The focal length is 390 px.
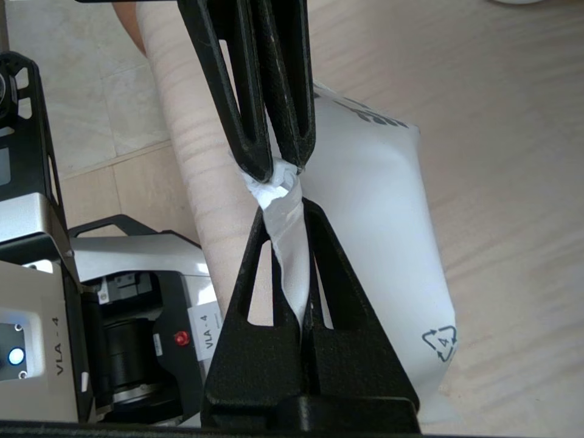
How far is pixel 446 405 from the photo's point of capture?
223mm

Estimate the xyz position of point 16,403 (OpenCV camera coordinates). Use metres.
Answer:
(-0.234, 0.158, 0.308)

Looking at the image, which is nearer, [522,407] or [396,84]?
[522,407]

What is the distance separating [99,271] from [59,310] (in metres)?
0.421

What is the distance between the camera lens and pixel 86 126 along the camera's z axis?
1.277 meters

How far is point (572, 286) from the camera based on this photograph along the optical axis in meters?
0.247

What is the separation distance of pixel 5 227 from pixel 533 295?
1.703ft

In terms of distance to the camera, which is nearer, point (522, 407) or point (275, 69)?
point (275, 69)

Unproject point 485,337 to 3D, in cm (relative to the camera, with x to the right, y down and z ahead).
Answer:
(11.2, 7.0, 23.8)

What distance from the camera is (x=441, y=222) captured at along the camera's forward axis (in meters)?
0.265

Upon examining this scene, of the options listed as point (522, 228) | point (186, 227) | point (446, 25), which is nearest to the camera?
point (522, 228)

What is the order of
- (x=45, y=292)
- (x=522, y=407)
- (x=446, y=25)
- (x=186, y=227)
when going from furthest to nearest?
(x=186, y=227), (x=45, y=292), (x=446, y=25), (x=522, y=407)

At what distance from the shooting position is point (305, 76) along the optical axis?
0.114 m

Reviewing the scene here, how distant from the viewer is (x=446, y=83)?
0.298 m

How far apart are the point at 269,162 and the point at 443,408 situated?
188 millimetres

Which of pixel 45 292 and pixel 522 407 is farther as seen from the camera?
pixel 45 292

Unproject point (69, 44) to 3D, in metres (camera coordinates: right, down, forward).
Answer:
(-0.847, -0.666, 1.409)

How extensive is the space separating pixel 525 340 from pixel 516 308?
0.019m

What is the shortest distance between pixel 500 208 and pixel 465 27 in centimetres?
14.8

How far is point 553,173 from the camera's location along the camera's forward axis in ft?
0.898

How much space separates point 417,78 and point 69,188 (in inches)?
47.99

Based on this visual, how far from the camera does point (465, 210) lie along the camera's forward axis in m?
0.267

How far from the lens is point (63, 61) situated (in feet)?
4.545
